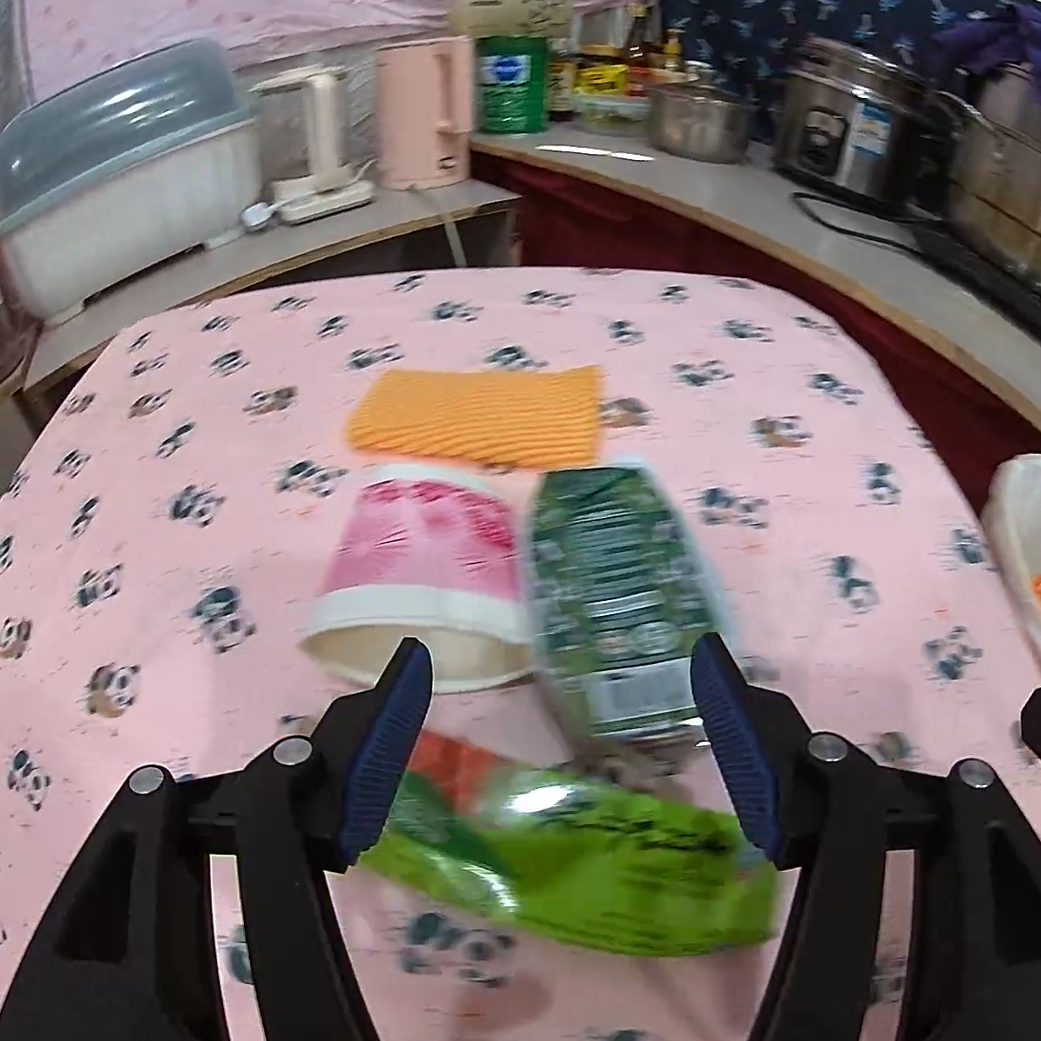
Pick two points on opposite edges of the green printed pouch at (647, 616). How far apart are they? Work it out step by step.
True size ≈ 6.1 cm
Edge pixels: (532, 632), (716, 608)
Size in the image = √((716 - 532)² + (632 - 608)²) = 186 px
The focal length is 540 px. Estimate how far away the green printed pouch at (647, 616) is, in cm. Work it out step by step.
Depth = focal length · true size / size in the image = 540 · 6.1 / 186 = 17.7 cm
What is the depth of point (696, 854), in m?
0.137
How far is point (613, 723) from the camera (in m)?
0.141
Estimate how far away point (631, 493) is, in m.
0.213
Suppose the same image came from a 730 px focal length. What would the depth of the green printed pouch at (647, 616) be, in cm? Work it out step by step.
Depth = focal length · true size / size in the image = 730 · 6.1 / 186 = 23.9 cm
